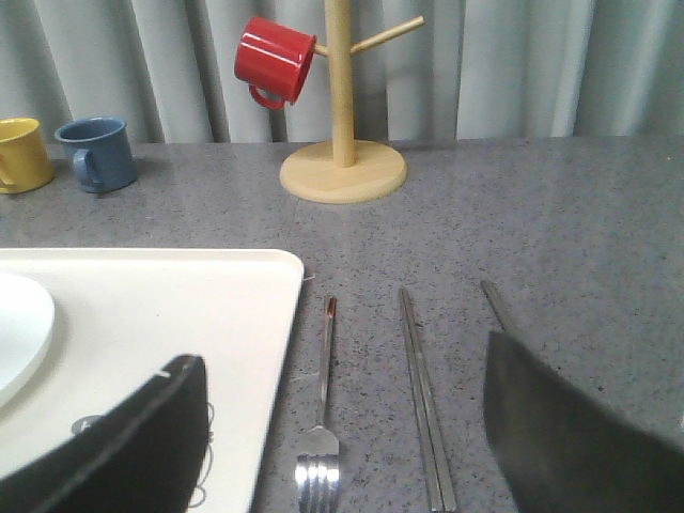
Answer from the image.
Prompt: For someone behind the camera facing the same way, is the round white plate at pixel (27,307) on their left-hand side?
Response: Yes

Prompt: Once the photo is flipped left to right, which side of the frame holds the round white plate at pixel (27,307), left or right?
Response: Right

